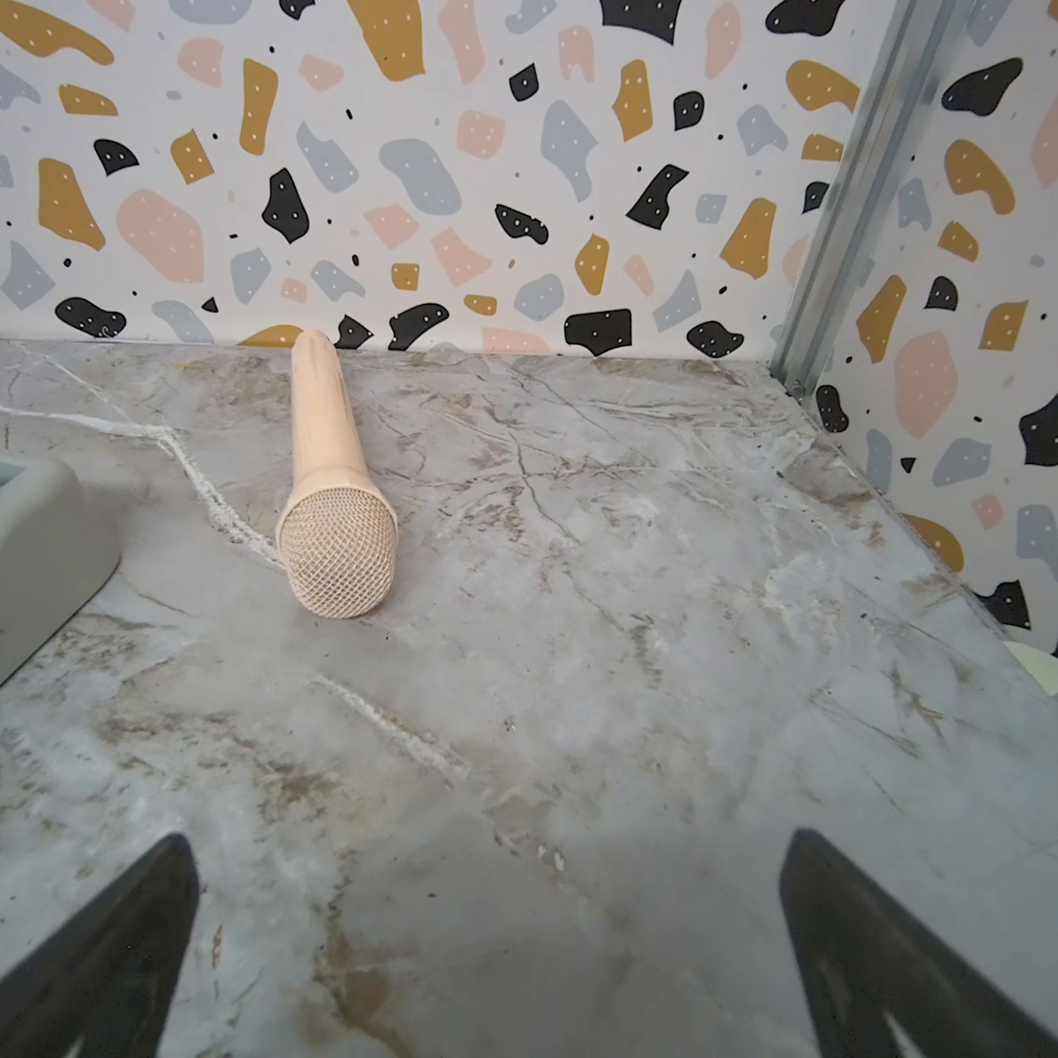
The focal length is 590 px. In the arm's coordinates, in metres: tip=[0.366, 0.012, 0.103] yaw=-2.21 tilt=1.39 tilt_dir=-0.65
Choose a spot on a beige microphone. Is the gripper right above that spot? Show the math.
Beige microphone: at (337, 534)
Spot straight below the gripper: (462, 1045)
Offset right in the image: about -0.054 m
Offset up in the image: about 0.131 m
Image right, in the arm's axes = (cos(yaw), sin(yaw)) = (cos(-2.21), sin(-2.21)) = (-0.597, -0.803)
Image up, in the arm's axes = (-sin(yaw), cos(yaw)) = (0.803, -0.597)
Move = offset right * image right + offset up * image up = -0.054 * (-0.597, -0.803) + 0.131 * (0.803, -0.597) = (0.137, -0.035) m
Goal = tip + move = (0.366, 0.012) + (0.137, -0.035) = (0.503, -0.023) m
Distance to move = sqrt(0.137^2 + (-0.035)^2) = 0.141 m
Lined up (within 0.02 m)? 0.141 >= 0.02, so no
